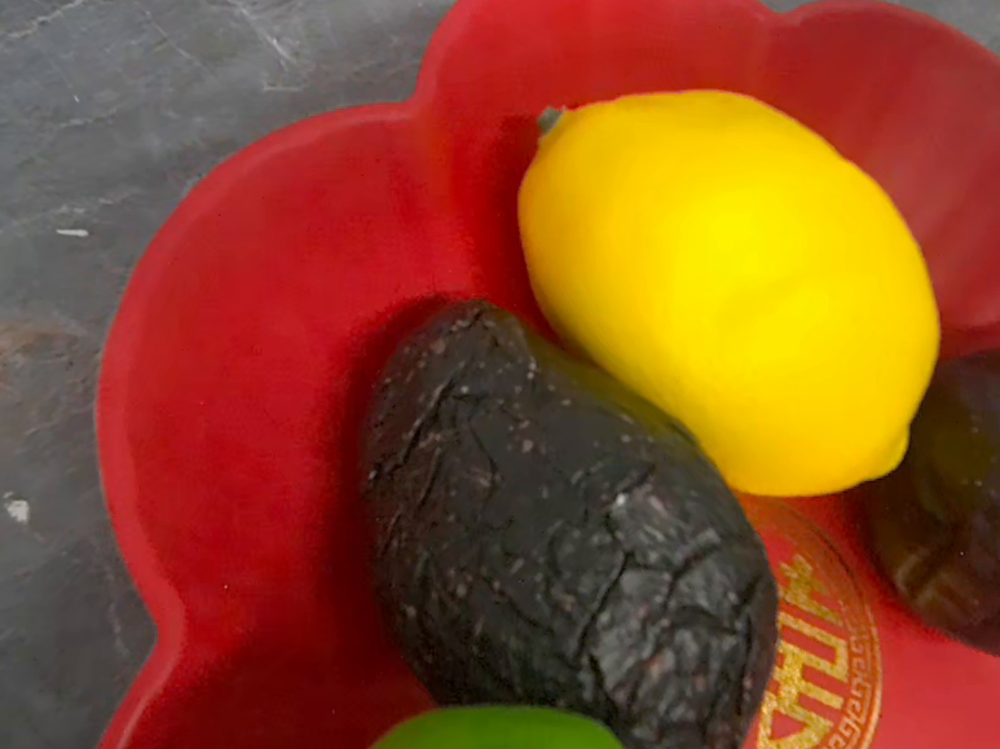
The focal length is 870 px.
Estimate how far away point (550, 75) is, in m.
0.17
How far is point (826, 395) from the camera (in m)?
0.15
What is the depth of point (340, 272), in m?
0.15
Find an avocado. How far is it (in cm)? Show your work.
Location: (573, 580)
Edges: (363, 453), (773, 651)
Size in pixels = √((773 - 363)² + (651 - 453)²) = 455 px
Real size ≈ 6.8 cm
Depth = focal length · real size / size in pixels = 870 · 6.8 / 455 = 13.0 cm
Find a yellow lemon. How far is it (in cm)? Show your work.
Location: (721, 256)
Edges: (559, 118), (909, 425)
Size in pixels = √((909 - 559)² + (425 - 118)²) = 466 px
Real size ≈ 8.1 cm
Depth = focal length · real size / size in pixels = 870 · 8.1 / 466 = 15.1 cm
